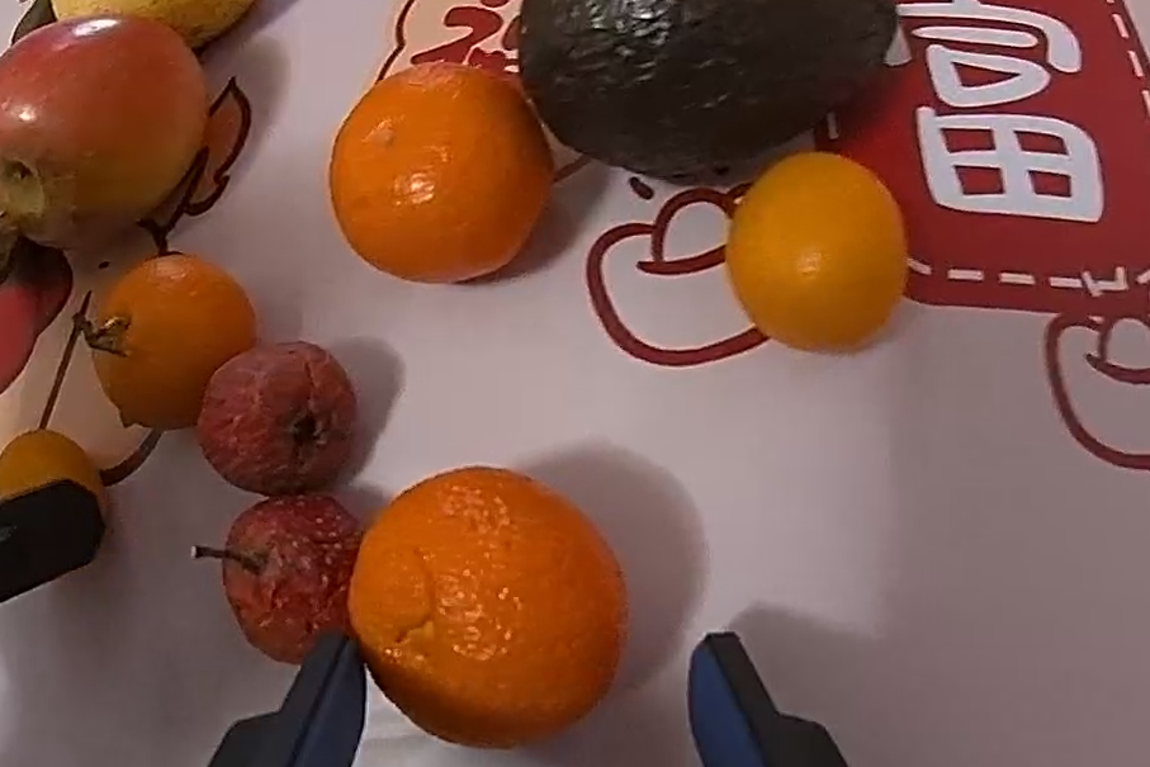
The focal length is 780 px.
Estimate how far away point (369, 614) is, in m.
0.112
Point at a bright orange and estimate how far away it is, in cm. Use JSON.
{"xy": [484, 596], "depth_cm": 10.4}
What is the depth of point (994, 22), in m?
0.142
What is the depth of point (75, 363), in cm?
19.6
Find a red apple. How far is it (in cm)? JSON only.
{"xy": [83, 122], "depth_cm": 15.3}
